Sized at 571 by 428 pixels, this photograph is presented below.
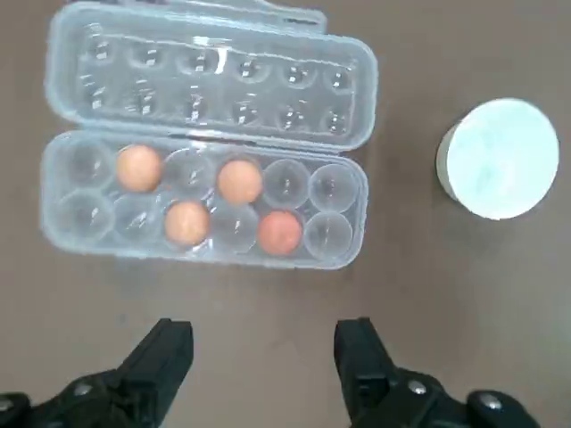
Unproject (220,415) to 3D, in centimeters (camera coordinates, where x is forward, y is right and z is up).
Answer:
(39.2, -7.7, -22.6)

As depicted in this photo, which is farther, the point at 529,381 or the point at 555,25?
the point at 529,381

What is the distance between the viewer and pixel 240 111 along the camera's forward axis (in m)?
0.337

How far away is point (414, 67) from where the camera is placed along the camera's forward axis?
35.7cm

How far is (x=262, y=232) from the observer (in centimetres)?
32.7

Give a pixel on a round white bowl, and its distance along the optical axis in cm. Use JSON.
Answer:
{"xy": [500, 159], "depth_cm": 34.2}

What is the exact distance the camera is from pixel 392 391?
87 mm

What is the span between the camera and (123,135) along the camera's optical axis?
0.317m

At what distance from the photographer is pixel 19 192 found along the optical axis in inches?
13.39

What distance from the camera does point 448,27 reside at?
35.4cm

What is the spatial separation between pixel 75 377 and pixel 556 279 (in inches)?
22.10

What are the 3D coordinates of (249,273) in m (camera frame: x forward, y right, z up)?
(0.372, -0.042, -0.060)

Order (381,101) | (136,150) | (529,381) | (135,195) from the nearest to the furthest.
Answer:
(136,150) → (135,195) → (381,101) → (529,381)

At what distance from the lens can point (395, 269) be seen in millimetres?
387

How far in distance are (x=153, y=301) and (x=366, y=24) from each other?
1.190 feet

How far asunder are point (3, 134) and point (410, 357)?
0.492 metres

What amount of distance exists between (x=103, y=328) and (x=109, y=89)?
0.806ft

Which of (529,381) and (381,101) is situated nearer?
(381,101)
